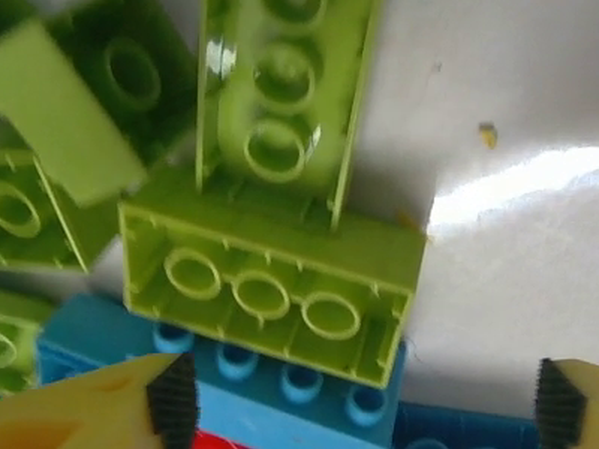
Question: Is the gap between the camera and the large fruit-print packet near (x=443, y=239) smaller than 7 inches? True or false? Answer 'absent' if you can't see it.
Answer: absent

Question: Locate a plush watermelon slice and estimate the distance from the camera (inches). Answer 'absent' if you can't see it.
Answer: absent

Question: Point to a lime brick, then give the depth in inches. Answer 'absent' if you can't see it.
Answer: (x=265, y=286), 5.3 inches

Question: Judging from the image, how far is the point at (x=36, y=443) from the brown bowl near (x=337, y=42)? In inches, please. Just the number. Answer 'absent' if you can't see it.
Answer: absent

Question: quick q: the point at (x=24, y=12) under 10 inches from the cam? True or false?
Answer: True

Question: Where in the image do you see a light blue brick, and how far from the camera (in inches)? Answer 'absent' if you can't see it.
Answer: (x=259, y=389), 5.6 inches

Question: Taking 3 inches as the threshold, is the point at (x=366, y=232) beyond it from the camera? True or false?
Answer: True

